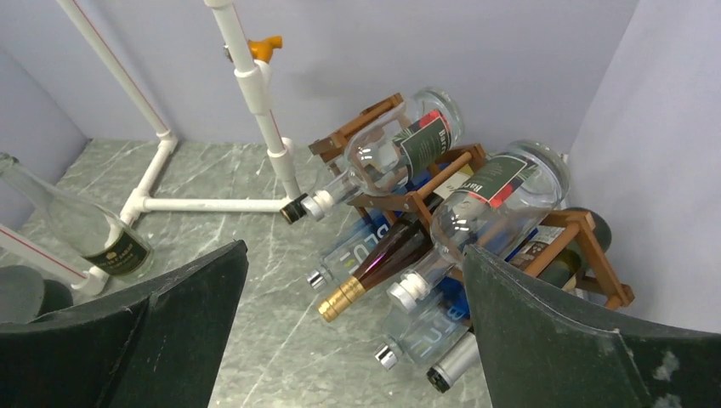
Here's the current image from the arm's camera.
Input: what's the side-to-side gap from the fingers to the wine bottle @ (396, 146)
In m, please. Leave out the unit. Positive means right.
Output: 0.041
Input: What distance is the silver cap @ (404, 302) from the robot's fingertips? In m, please. Leave out the unit.
Output: 0.238
Input: Suppose you drive the end effector forward by 0.5 meters. Would you still come up short of the wine bottle @ (396, 146)? Write 1 for yes and 0 for no.
Output: 0
